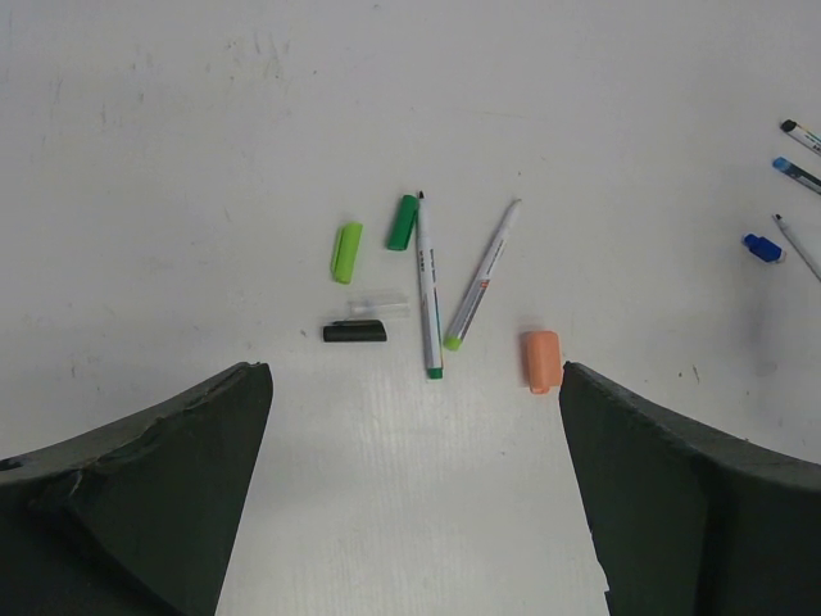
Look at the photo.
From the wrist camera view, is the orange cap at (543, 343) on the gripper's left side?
No
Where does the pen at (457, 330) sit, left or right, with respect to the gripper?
right
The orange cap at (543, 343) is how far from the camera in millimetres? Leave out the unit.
358
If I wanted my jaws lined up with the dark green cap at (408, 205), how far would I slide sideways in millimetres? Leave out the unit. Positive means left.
5
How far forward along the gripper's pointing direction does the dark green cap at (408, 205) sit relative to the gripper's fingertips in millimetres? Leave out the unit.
203
